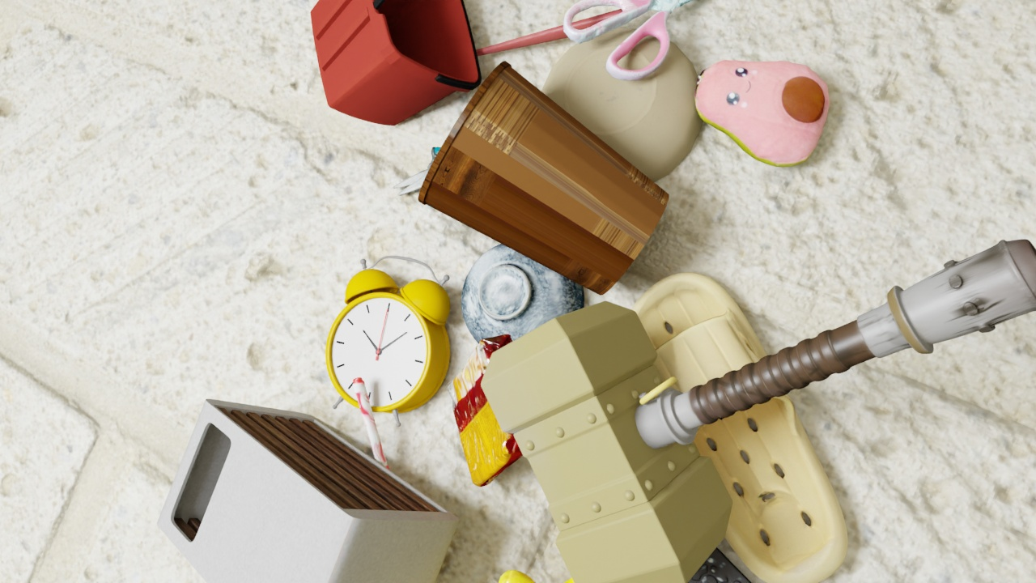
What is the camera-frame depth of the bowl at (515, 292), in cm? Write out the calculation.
Edges: (461, 293), (584, 293)
True size across the view ≈ 10.9 cm
Size in the image = 584 − 461 = 123 px
Focal length ≈ 740 px
Depth = focal length × true size ÷ size in the image = 740 × 10.9 ÷ 123 = 65.6 cm
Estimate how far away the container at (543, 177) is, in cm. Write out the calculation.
Edges: (453, 126), (644, 245)
True size across the view ≈ 18.4 cm
Size in the image = √((644 − 453)² + (245 − 126)²) = 225 px
Depth = focal length × true size ÷ size in the image = 740 × 18.4 ÷ 225 = 60.5 cm
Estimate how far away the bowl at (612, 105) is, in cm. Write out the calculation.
Edges: (567, 49), (692, 149)
True size across the view ≈ 14.2 cm
Size in the image = √((692 − 567)² + (149 − 49)²) = 160 px
Depth = focal length × true size ÷ size in the image = 740 × 14.2 ÷ 160 = 65.7 cm
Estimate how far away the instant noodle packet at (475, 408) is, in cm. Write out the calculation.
Edges: (481, 340), (492, 480)
True size across the view ≈ 11.7 cm
Size in the image = √((492 − 481)² + (480 − 340)²) = 140 px
Depth = focal length × true size ÷ size in the image = 740 × 11.7 ÷ 140 = 61.8 cm
